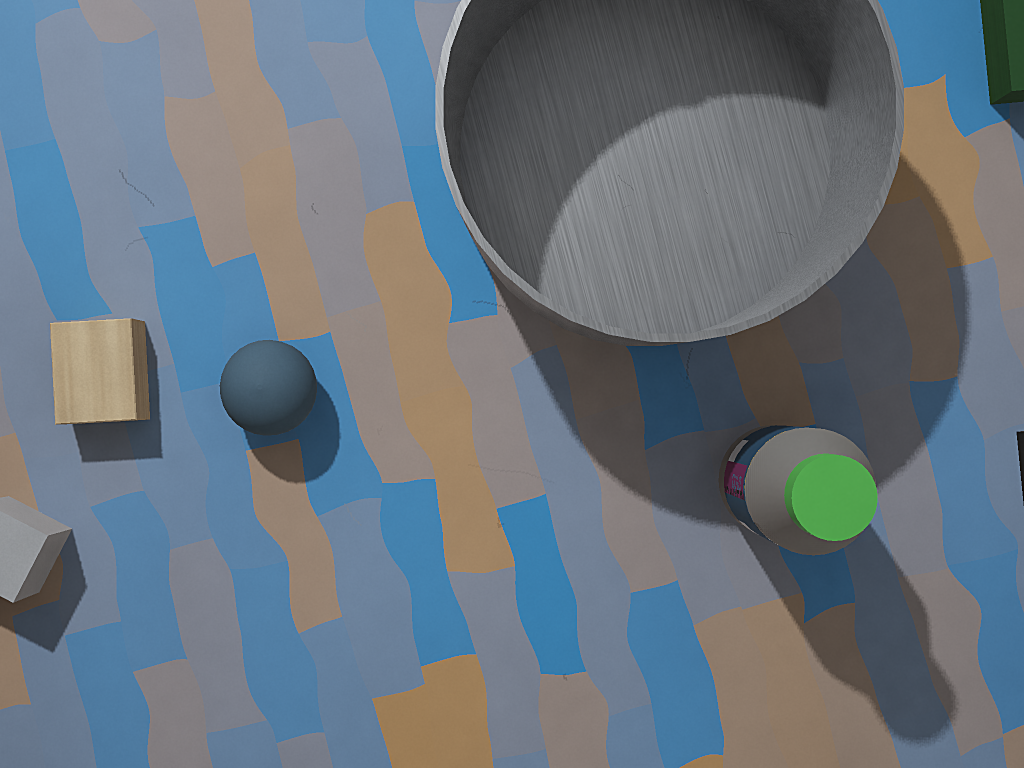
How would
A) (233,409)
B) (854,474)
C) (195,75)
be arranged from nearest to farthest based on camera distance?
(854,474), (233,409), (195,75)

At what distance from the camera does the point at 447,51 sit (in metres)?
0.491

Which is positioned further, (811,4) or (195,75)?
(195,75)

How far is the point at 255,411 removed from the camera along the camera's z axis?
54.7cm

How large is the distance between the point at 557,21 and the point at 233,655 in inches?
12.02

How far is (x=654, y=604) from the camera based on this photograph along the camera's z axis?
1.912 feet

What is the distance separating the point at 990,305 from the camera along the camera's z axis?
585 mm

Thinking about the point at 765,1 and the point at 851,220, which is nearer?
the point at 851,220

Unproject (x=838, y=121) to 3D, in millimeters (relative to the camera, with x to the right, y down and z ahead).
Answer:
(136, -109, 566)

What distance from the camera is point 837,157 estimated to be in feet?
1.868

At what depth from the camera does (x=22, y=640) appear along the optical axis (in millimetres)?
582

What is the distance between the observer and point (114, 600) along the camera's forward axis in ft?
1.912

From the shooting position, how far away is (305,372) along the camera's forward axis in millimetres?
555

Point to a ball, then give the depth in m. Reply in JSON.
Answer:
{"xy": [268, 387], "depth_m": 0.545}

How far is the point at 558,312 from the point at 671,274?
0.351ft

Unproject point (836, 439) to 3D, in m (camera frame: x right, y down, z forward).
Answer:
(0.120, 0.021, 0.502)

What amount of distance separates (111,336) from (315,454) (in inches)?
3.85

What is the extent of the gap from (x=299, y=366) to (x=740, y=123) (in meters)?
0.214

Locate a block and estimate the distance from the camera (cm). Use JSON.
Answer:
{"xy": [99, 371], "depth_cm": 56.2}
